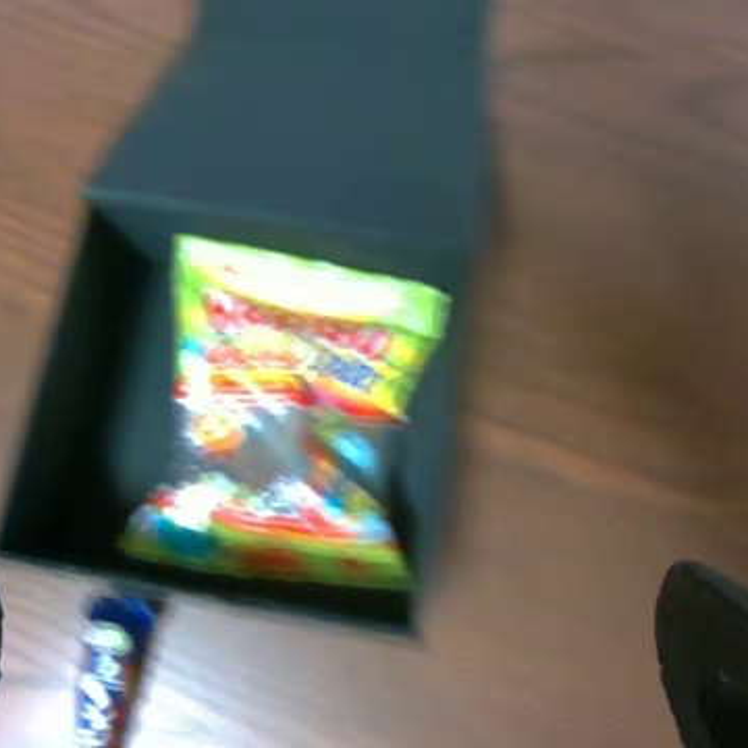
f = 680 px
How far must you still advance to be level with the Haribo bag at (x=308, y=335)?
~0.263 meters.

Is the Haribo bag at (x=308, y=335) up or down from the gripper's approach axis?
Down.

